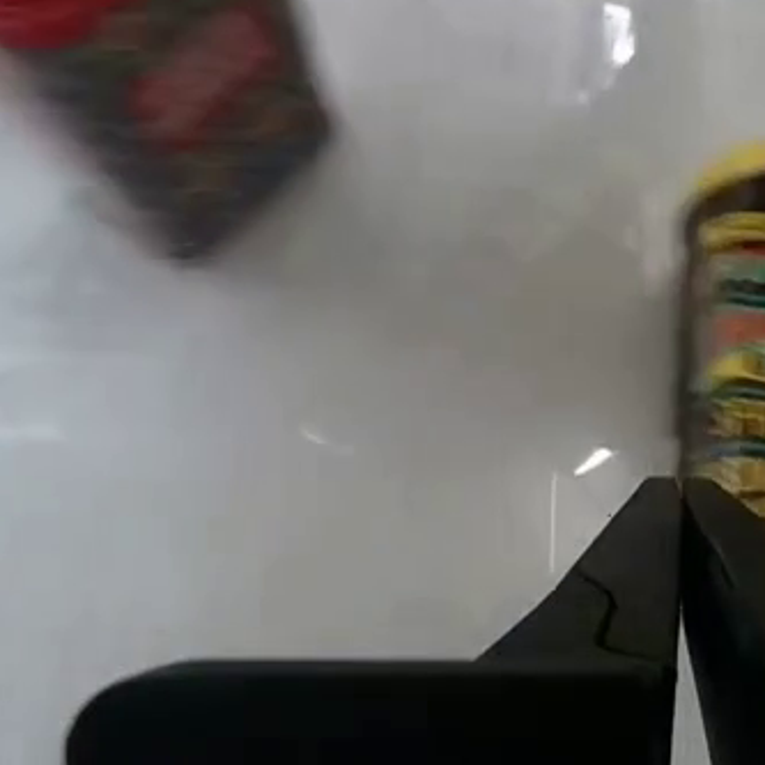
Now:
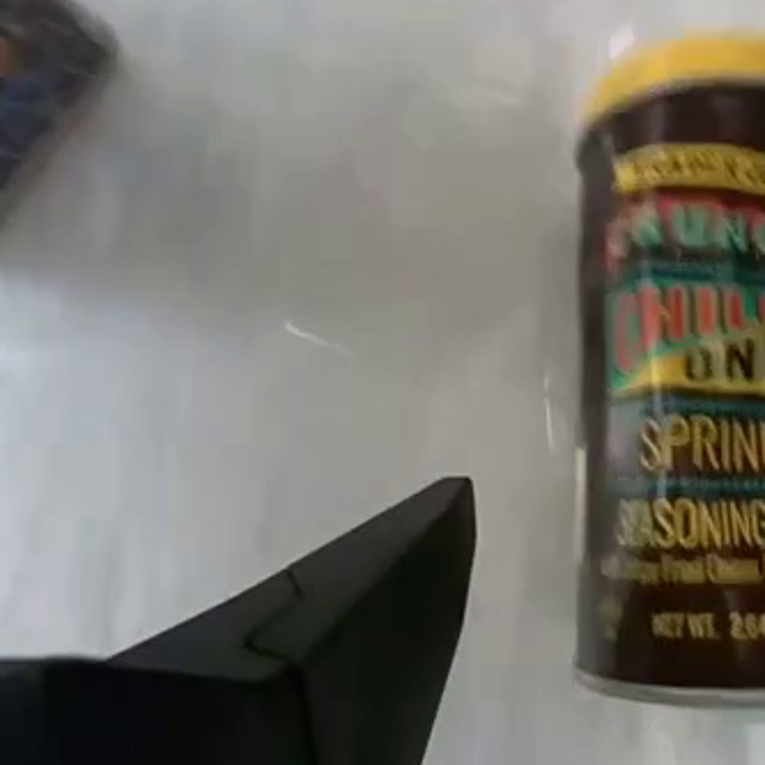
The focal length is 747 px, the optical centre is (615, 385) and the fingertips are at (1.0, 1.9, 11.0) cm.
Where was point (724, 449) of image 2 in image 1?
out of view
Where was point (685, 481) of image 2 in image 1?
[749, 444]
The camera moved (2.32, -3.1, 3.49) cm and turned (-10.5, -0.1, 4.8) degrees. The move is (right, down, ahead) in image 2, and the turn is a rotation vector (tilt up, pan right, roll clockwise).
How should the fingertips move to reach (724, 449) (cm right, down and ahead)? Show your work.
Same point in image 1: out of view, so can't triangulate
Depth by eye ≈ 10.9 cm
Right of the camera = (x − centre x) × depth ÷ focal length = (724 − 615) × 10.9 ÷ 747 = 1.6 cm
Down from the camera = (y − centre y) × depth ÷ focal length = (449 − 385) × 10.9 ÷ 747 = 0.9 cm
From the fingertips = (right, down, depth) − fingertips = (1.6, 0.9, 10.9) − (1.0, 1.9, 11.0) = (0.6, -1.0, -0.1) cm
Would the fingertips close on that exact spot? yes
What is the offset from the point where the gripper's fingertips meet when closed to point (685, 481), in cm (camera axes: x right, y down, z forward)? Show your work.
Same point in image 1: (749, 444)
Lens distortion: small
With the camera's turn undone = (749, 444) rotated by (10.5, 0.1, -4.8) degrees = (750, 295)
Disparity in y = 295 − 481 = -186 px
Pixels from centre = 295 − 385 = -90 px
Depth = (focal length × move down − pixels from centre × move ahead) ÷ disparity = (747 × (-3.1) − (-90) × 3.49) ÷ (-186) = (-2315.7 − (-314.1)) ÷ (-186) = -2001.6 ÷ (-186) = 10.8 cm
Right of the camera = (x − centre x) × depth ÷ focal length = (685 − 615) × 10.8 ÷ 747 = 1.0 cm
Down from the camera = (y − centre y) × depth ÷ focal length = (481 − 385) × 10.8 ÷ 747 = 1.4 cm
From the fingertips = (right, down, depth) − fingertips = (1.0, 1.4, 10.8) − (1.0, 1.9, 11.0) = (0.0, -0.5, -0.2) cm
Would the fingertips close on that exact spot? yes
